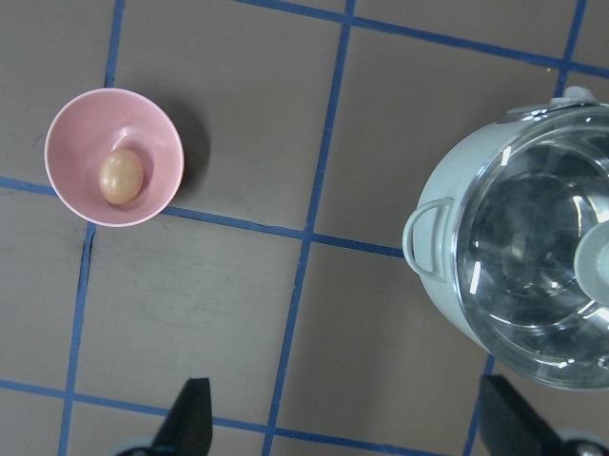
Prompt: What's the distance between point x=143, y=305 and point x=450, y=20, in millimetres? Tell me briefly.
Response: The real-world distance between point x=143, y=305 and point x=450, y=20 is approximately 464 mm.

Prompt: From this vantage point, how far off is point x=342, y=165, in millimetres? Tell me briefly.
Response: Seen from the camera, point x=342, y=165 lies at a depth of 489 mm.

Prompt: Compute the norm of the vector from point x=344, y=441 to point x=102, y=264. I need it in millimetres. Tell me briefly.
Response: From point x=344, y=441 to point x=102, y=264 it is 353 mm.

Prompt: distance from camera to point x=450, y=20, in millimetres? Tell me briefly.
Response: Measured from the camera, point x=450, y=20 is 471 mm away.

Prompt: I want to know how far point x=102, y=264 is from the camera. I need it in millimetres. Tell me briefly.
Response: The camera is separated from point x=102, y=264 by 499 mm.

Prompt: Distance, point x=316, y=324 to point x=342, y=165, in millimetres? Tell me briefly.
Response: Going straight from point x=316, y=324 to point x=342, y=165 covers 185 mm.

